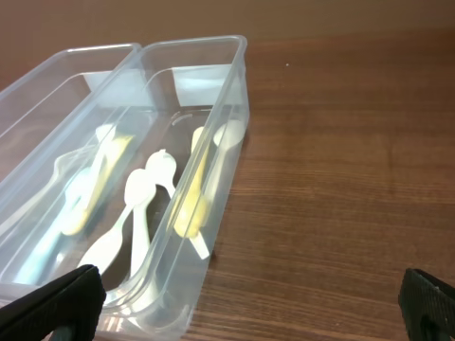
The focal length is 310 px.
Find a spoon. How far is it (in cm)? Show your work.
Position in the image: (160, 166)
Opposite edges: (155, 182), (176, 161)
Size in the image = sqrt((176 - 155)^2 + (182 - 161)^2) = 30 px
Physical size ≈ 3.4 cm
Distance = focal length * physical size / size in the image = 310 * 3.4 / 30 = 35.1 cm
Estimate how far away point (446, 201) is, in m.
0.271
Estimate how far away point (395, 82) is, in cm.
41.8
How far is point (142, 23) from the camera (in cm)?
60.3
